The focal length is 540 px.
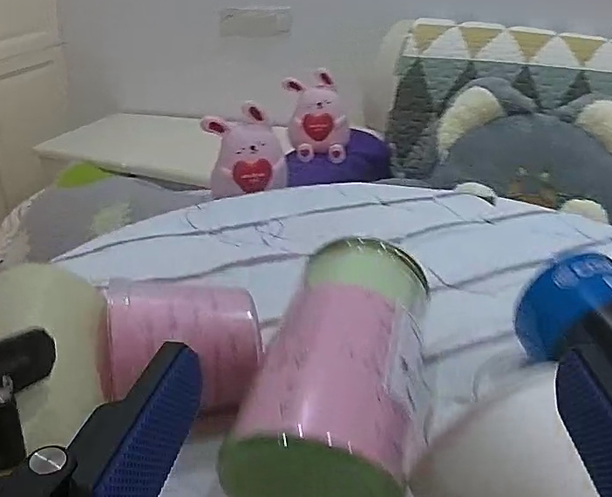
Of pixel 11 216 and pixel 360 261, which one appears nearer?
pixel 360 261

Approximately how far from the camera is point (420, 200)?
44.4cm

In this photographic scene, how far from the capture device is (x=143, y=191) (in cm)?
118.5

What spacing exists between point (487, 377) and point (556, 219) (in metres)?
0.202

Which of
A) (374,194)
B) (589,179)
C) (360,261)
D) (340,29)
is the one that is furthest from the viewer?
(340,29)

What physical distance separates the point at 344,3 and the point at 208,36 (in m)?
0.457

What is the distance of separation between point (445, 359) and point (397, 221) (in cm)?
16.1

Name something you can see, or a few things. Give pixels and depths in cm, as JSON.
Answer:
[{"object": "grey cat cushion", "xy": [534, 153], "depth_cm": 80.8}, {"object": "pale green cup", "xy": [70, 369], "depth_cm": 20.2}, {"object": "pink-and-green can", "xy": [333, 399], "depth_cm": 17.3}]

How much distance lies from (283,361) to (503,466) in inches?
3.40

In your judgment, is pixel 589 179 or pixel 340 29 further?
pixel 340 29

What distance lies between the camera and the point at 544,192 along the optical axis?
2.606 feet

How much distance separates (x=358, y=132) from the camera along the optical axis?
103.6 centimetres

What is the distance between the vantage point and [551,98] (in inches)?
34.64

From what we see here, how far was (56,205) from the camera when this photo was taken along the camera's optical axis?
3.927 feet

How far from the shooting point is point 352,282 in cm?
23.3

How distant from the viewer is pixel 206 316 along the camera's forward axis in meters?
0.235

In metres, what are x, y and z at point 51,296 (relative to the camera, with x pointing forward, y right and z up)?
(0.221, -0.114, -0.023)

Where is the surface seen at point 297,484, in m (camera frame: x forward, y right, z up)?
(0.168, -0.005, -0.079)
